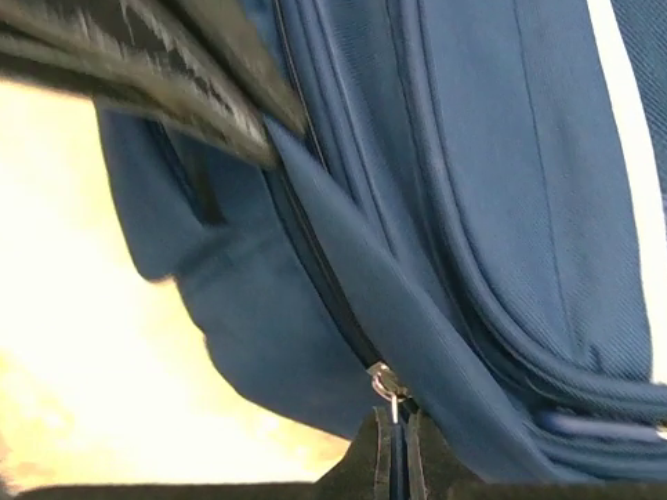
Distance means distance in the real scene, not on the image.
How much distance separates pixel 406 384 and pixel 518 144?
6.8 centimetres

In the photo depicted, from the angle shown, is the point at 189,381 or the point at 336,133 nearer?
the point at 336,133

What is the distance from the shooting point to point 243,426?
29.7 centimetres

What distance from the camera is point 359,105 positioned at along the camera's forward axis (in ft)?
0.488

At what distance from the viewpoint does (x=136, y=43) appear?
0.367 feet

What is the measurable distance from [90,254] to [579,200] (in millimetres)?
246

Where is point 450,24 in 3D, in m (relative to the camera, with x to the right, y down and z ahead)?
(0.031, -0.059, 0.154)

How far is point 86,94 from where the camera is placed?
0.138 meters

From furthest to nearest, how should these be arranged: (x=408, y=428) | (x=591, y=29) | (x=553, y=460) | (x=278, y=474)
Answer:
(x=278, y=474) → (x=591, y=29) → (x=553, y=460) → (x=408, y=428)

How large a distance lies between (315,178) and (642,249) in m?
0.085

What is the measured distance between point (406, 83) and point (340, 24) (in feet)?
0.078

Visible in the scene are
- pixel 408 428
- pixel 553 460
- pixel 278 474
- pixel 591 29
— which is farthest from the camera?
pixel 278 474

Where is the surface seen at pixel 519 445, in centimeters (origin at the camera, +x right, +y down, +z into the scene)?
(4.3, 4.6, 13.4)

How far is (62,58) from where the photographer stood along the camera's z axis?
12.8 centimetres

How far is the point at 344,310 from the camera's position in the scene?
6.17 inches

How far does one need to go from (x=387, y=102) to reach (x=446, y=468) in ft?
0.301

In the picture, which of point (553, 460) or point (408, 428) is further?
point (553, 460)

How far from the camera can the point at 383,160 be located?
0.148 meters

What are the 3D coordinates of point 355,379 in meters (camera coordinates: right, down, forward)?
(0.007, 0.038, 0.178)

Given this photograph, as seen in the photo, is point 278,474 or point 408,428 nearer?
point 408,428

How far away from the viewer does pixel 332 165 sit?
0.476 feet

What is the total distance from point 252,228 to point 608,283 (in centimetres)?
10.0

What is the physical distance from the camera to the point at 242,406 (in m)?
0.299
